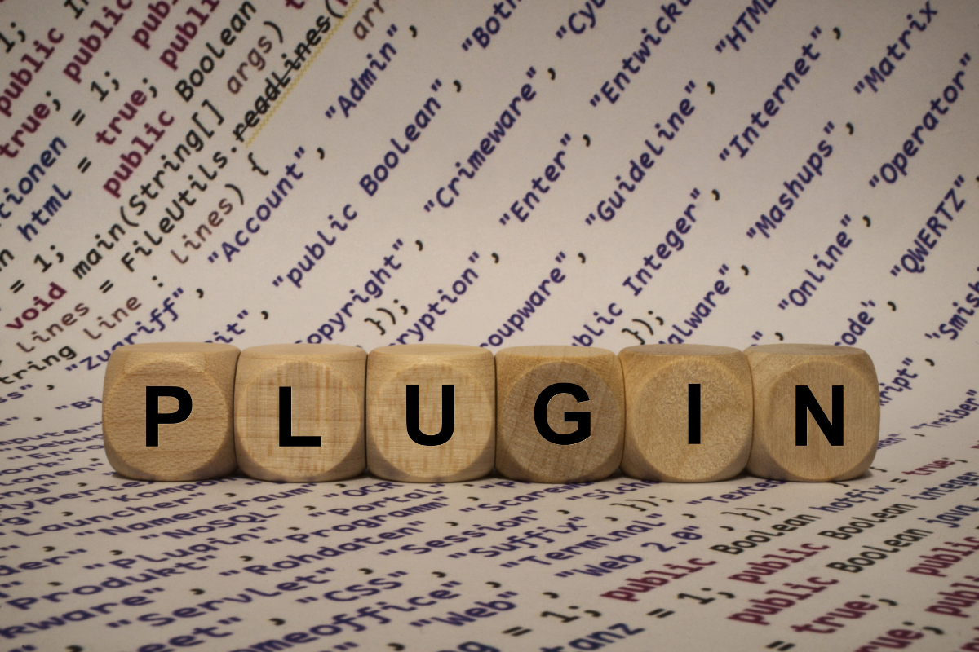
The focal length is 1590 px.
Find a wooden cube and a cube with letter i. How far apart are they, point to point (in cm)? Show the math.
Wooden cube: at (173, 398), depth ≈ 18.5 cm
Cube with letter i: at (686, 411), depth ≈ 18.5 cm
Gap across the image ≈ 6.0 cm
Depth gap = 18.5 − 18.5 = 0.0 cm
Straight-line distance = √(gap across the image² + depth gap²) = √(6.0² + 0.0²) = 6.0 cm
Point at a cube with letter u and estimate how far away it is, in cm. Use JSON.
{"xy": [431, 412], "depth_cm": 18.4}
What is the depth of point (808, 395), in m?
0.186
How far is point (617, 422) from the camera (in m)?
0.185
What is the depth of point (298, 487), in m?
0.184
